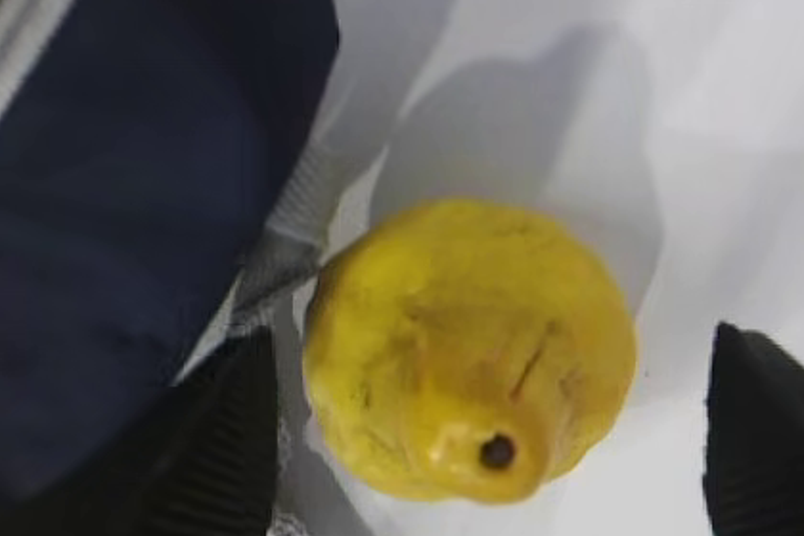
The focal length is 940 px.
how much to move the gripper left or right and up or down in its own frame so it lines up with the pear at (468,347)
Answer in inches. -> left: 0.1; down: 1.4
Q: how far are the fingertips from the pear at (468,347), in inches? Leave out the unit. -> 2.9
